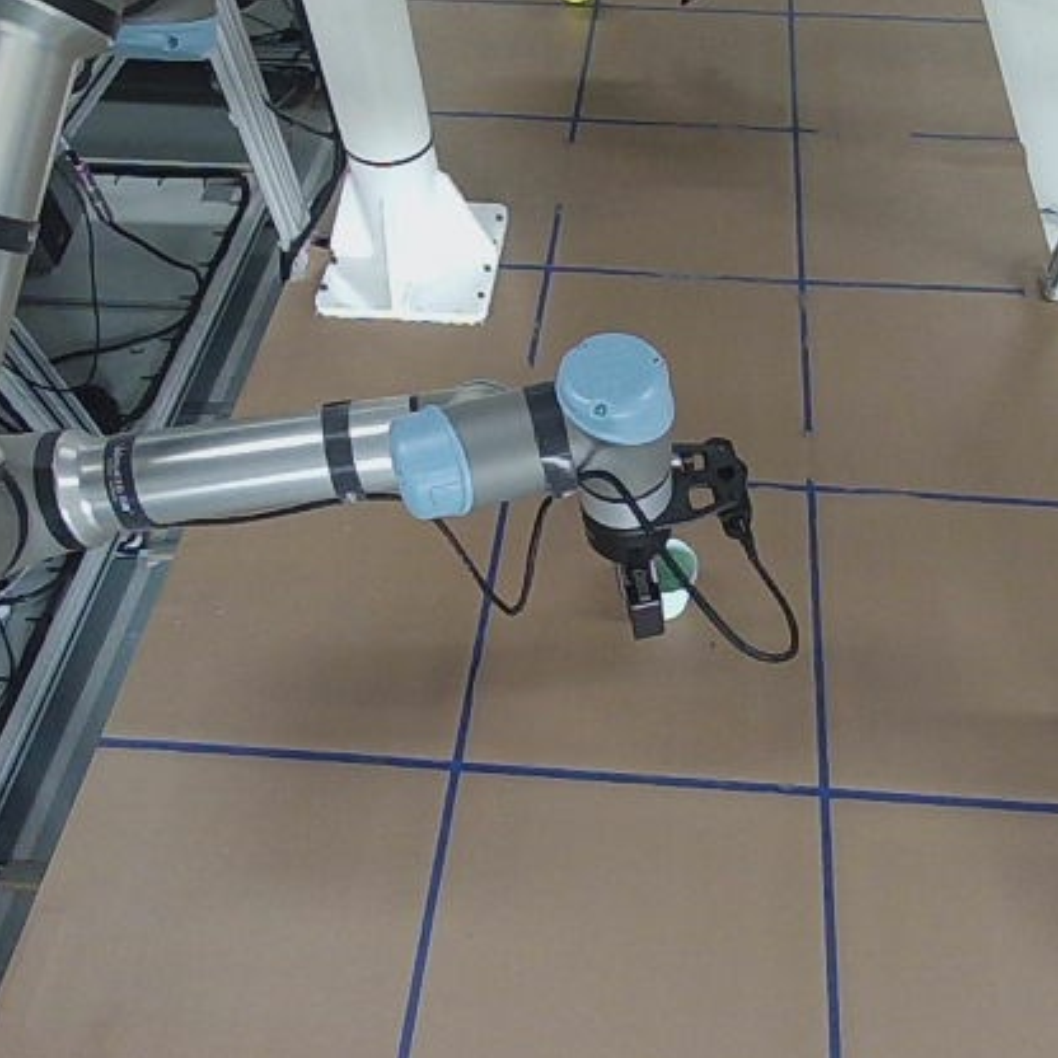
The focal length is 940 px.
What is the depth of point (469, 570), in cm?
116.2
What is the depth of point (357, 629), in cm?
111.8
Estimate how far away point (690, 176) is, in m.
1.62
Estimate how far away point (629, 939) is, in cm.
92.3
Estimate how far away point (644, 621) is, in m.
0.79
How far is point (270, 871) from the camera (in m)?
0.96
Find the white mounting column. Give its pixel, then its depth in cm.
(400, 240), 135.9 cm
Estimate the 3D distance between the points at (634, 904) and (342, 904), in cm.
29.3
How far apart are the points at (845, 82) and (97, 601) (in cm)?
186.2
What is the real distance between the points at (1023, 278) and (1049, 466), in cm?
36.6
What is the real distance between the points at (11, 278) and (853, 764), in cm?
87.6
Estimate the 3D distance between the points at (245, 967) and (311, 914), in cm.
7.3
